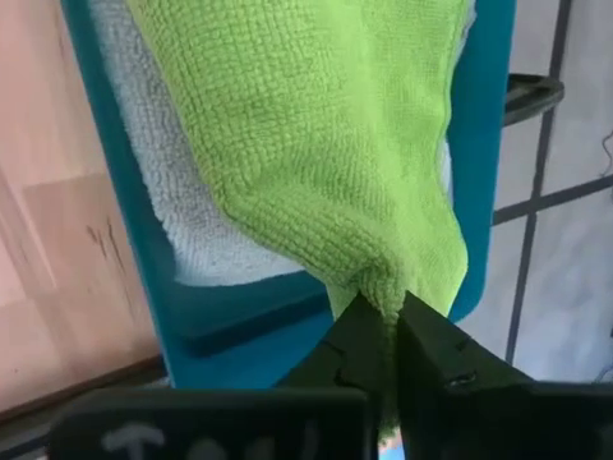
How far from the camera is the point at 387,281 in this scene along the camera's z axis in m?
0.10

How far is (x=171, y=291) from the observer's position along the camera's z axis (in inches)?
8.71

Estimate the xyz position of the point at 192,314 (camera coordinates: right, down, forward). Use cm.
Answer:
(-6.3, 4.8, 23.7)

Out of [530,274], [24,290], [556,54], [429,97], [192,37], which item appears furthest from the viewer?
[530,274]

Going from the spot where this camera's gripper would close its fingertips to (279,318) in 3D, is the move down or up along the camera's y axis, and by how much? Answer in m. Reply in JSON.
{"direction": "down", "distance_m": 0.036}

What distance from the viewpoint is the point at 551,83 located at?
259 millimetres

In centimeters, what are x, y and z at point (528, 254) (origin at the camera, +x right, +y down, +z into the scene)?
(106.9, 12.0, 191.7)

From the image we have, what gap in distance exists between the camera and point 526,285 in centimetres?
200.3

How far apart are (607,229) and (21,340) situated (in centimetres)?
270.8

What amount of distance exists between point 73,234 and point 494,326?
6.996ft

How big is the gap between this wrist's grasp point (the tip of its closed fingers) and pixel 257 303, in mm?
158

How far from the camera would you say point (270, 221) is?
108mm

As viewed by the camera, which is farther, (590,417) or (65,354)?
(65,354)

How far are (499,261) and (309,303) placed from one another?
178.9cm

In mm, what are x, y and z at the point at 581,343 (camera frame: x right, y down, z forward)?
(1808, 743, 2572)

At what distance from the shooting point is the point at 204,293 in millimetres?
236

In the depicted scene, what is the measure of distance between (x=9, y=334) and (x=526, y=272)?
7.063ft

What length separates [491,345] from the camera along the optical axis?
204.8 cm

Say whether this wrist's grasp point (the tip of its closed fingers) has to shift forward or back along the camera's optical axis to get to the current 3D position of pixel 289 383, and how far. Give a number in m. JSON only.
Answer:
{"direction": "back", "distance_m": 0.047}

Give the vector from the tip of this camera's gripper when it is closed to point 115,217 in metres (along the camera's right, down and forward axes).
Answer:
(-0.111, -0.025, 0.100)

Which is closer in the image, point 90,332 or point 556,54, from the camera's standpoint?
point 90,332

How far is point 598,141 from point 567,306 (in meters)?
0.98

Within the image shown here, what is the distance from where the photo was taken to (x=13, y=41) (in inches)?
6.65

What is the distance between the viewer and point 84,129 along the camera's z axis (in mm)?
190

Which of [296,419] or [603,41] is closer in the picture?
[296,419]

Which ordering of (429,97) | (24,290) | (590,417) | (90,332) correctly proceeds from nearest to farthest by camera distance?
(590,417)
(429,97)
(24,290)
(90,332)

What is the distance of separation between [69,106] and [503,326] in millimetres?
2226
